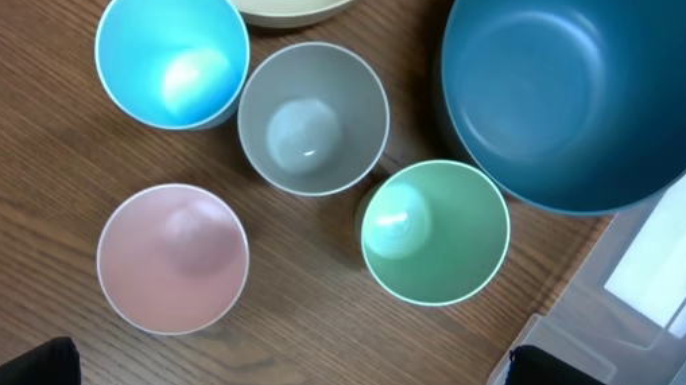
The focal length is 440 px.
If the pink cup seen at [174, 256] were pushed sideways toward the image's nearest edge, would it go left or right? left
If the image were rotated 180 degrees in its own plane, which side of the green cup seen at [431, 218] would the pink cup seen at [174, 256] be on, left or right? right
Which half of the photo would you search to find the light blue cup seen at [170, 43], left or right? left
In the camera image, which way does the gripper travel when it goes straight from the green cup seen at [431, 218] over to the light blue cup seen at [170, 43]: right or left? left
